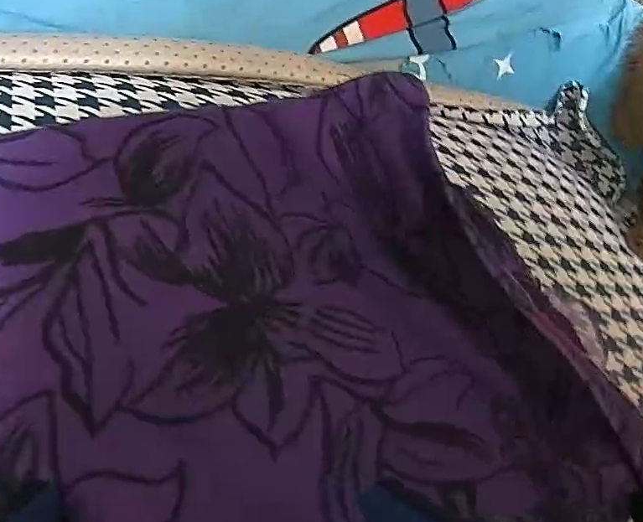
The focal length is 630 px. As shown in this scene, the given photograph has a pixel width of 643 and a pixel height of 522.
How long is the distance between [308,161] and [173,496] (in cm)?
15.7

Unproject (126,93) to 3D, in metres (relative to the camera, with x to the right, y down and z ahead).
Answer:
(-0.113, -0.102, 0.351)

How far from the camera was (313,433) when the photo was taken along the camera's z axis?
182mm

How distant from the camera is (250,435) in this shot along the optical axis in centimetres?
17.4

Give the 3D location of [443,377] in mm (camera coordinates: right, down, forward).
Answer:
(44, 41, 219)

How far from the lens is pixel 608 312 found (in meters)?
0.386

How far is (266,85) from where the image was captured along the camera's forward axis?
42.5cm

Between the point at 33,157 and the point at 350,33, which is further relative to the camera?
the point at 350,33

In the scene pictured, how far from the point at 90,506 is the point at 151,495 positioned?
17mm

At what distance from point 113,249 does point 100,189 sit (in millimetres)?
23

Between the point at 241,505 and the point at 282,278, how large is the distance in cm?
7.7

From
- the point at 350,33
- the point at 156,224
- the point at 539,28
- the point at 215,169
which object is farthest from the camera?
the point at 539,28

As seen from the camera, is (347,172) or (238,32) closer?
(347,172)

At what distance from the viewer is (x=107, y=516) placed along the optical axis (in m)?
0.148

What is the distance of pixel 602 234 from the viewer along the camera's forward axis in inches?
18.44

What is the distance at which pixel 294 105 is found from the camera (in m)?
0.280

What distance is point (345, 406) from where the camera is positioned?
0.192m

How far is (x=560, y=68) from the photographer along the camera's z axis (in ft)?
1.890

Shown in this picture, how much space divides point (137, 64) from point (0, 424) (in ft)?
0.912

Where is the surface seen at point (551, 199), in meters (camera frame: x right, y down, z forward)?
(0.180, -0.051, 0.466)

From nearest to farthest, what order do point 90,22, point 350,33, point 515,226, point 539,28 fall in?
1. point 90,22
2. point 515,226
3. point 350,33
4. point 539,28

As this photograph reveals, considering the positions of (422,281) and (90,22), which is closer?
(422,281)

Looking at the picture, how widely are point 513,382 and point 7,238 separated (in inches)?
7.74
